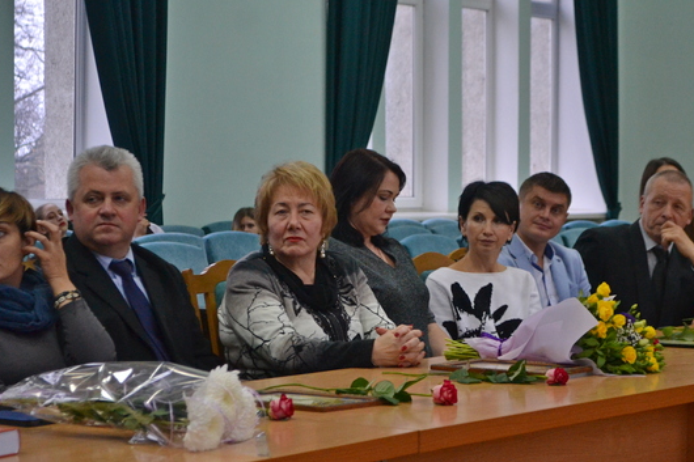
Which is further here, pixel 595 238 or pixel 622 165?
pixel 622 165

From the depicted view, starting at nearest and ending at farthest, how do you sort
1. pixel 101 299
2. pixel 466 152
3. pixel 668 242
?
pixel 101 299 → pixel 668 242 → pixel 466 152

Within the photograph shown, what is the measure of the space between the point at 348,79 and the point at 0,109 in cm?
239

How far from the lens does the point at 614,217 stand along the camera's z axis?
9506 mm

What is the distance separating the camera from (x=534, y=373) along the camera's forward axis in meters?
2.35

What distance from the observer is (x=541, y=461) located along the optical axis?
204 cm

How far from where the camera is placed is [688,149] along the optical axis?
34.0 feet

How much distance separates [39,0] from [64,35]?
0.25 meters

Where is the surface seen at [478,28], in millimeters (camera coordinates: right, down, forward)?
(1114, -1718, 9250)

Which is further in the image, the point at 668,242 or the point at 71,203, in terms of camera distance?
the point at 668,242

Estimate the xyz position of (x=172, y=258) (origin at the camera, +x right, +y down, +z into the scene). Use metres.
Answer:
(-0.71, 0.11, 4.55)

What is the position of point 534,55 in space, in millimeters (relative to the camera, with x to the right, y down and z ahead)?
(1674, -1564, 9708)

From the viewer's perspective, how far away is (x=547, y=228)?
12.5ft

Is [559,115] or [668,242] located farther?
[559,115]

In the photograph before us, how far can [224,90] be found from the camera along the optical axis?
7258mm

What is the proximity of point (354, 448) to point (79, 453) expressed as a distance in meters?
0.39

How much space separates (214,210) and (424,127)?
228 centimetres

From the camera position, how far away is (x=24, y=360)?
2393 mm

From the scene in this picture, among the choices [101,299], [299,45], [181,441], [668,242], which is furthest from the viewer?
[299,45]

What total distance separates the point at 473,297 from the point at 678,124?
7479mm

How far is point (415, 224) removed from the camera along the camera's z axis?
21.8ft

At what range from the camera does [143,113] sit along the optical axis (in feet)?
22.1

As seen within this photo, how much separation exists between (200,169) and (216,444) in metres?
5.70
